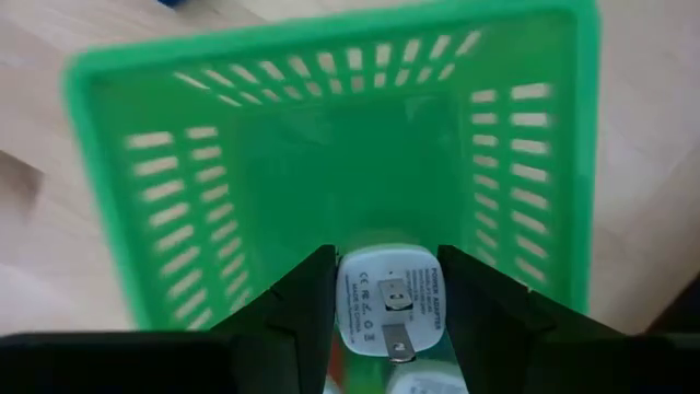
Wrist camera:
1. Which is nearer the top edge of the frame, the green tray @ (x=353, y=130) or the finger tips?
the green tray @ (x=353, y=130)
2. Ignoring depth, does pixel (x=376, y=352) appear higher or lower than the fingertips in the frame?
lower
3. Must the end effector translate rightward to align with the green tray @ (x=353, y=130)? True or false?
false
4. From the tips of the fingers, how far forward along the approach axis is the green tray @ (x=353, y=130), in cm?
roughly 4 cm
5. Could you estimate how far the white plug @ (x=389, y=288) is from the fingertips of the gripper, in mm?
roughly 19 mm
